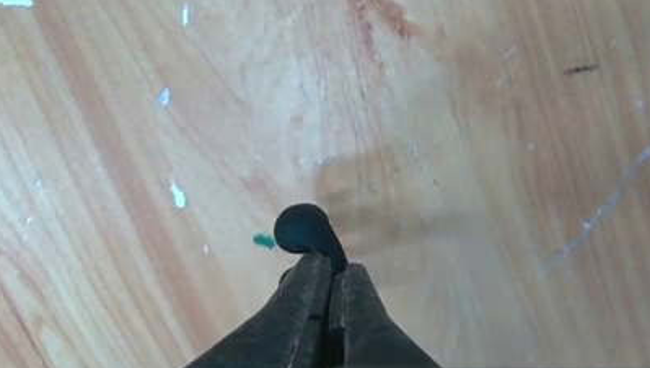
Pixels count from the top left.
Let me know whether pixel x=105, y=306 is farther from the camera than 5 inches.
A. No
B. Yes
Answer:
B.
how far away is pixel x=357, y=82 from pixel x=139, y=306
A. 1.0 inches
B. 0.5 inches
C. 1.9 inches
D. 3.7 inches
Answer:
D.
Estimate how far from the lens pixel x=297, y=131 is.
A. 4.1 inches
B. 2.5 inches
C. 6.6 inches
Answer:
C.
